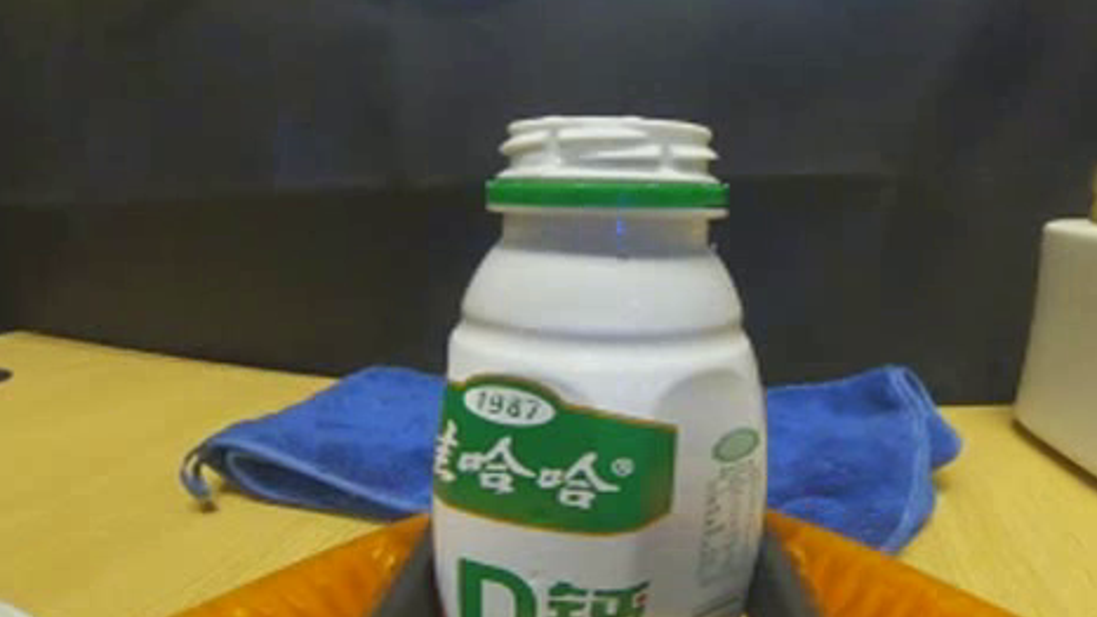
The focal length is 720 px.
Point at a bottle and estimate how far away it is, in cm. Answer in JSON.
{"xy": [599, 422], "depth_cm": 10.0}
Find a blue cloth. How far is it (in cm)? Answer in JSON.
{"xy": [337, 458], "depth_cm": 29.0}
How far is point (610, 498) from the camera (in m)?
0.101
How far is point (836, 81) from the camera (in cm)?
38.4
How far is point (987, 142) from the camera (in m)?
0.365
